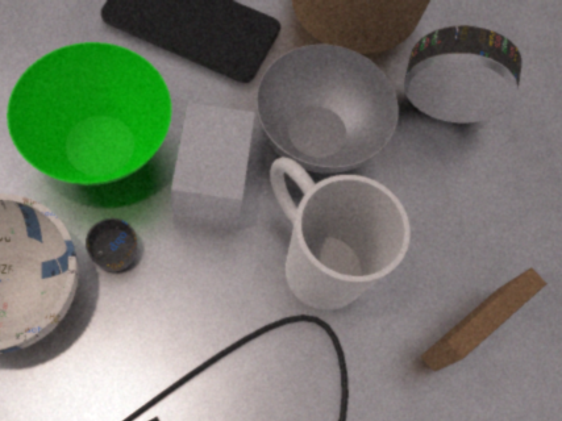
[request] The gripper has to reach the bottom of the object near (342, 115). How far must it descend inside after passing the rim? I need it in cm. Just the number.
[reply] 4.2
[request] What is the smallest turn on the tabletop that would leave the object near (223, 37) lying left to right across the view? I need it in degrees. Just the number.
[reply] 24
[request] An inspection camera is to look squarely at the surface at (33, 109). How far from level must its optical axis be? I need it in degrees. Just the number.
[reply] 30
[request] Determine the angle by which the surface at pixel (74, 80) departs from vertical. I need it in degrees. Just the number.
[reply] 31
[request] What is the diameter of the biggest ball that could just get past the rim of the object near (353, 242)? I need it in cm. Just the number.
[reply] 6.6
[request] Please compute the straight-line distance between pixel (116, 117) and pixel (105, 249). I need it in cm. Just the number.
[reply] 11.5
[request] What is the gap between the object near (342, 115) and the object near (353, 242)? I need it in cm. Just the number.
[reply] 1.4
